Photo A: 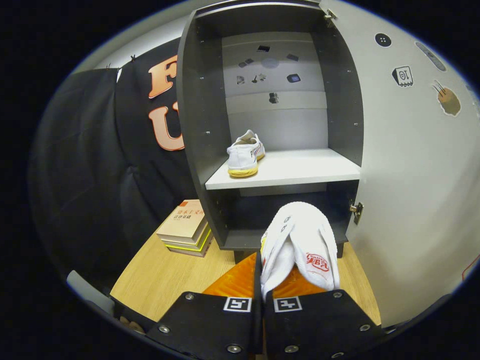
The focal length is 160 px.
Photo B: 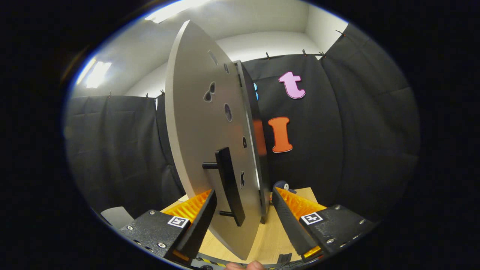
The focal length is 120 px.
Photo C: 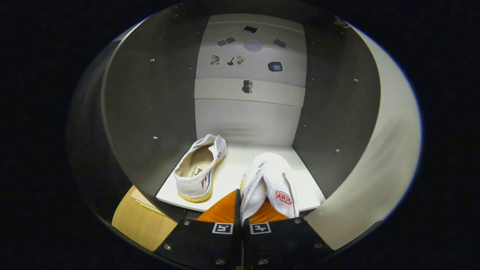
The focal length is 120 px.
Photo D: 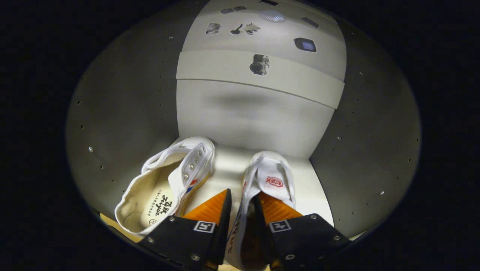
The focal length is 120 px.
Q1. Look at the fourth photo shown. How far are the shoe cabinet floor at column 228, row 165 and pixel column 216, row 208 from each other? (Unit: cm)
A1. 12.6

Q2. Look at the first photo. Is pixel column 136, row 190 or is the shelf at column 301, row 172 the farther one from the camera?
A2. pixel column 136, row 190

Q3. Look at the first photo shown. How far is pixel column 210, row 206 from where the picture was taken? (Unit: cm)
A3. 34.8

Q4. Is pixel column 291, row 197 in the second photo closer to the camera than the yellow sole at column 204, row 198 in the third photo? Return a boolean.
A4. true

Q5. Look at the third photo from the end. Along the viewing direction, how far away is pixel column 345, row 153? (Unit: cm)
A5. 72.1

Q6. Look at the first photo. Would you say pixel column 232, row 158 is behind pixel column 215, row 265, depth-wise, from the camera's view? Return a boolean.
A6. false

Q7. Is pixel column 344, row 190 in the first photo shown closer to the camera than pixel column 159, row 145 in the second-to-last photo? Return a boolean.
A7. false

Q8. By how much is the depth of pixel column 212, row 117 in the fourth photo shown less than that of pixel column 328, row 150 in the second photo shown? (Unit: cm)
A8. 53.5

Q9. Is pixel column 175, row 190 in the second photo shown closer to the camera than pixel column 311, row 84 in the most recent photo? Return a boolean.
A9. false

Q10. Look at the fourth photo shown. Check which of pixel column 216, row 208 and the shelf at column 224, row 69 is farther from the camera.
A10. shelf at column 224, row 69

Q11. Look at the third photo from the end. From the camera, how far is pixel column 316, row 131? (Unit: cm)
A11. 79.4

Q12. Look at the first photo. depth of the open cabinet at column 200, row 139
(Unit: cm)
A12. 31.8

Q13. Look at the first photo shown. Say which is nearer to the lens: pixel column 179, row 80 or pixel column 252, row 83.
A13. pixel column 179, row 80

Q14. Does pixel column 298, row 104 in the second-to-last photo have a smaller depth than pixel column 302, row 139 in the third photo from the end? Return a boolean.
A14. true

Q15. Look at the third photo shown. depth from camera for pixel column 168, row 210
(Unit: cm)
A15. 19.5

